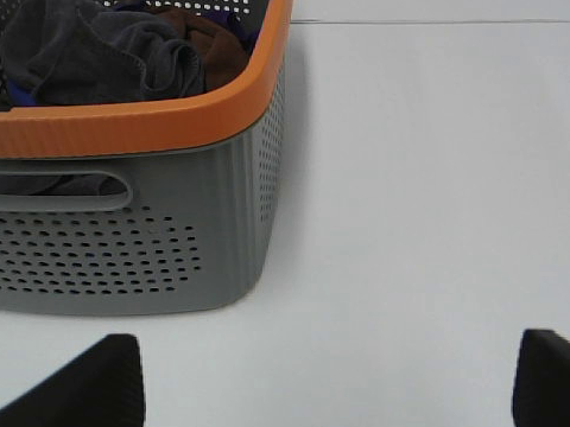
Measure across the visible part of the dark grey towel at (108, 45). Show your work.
Actual size ~ 16.1 cm
Edge pixels: (0, 45), (189, 45)
Size in pixels = 189 - 0 = 189 px
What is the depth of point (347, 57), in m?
0.666
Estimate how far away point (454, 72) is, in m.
0.651
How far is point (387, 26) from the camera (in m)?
0.714
